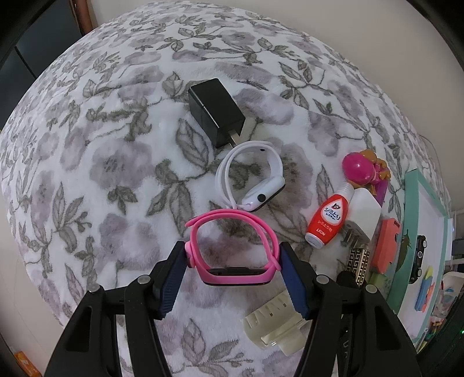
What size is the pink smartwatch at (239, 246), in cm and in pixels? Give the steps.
True size ≈ 6.0 cm
Edge pixels: (184, 248), (278, 246)
Size in the image = sqrt((278 - 184)^2 + (248 - 246)^2) = 94 px
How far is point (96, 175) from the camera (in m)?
0.14
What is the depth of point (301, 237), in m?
0.15
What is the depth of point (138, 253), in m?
0.13
